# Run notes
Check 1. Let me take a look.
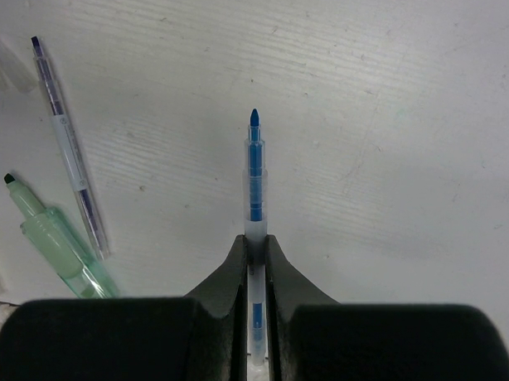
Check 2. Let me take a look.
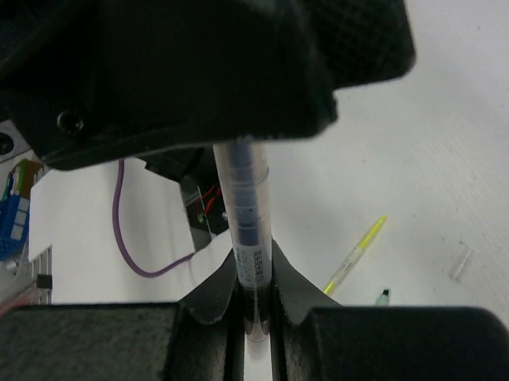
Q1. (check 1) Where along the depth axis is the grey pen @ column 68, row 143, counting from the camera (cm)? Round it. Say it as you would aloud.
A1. twenty-one centimetres

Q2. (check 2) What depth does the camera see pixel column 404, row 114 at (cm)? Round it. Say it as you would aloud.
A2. thirty-seven centimetres

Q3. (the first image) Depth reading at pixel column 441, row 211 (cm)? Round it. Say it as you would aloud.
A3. twenty-two centimetres

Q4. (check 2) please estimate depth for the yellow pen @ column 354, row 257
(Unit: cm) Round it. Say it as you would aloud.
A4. thirty-five centimetres

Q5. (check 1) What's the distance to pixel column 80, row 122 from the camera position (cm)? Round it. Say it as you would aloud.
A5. twenty-one centimetres

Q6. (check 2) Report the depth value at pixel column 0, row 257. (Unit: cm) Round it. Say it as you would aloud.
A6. one hundred ninety-eight centimetres

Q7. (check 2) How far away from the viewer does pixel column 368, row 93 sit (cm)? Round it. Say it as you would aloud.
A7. forty-one centimetres

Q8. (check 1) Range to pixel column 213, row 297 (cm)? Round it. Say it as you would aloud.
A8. eight centimetres

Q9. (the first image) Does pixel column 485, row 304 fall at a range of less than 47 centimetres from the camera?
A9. yes

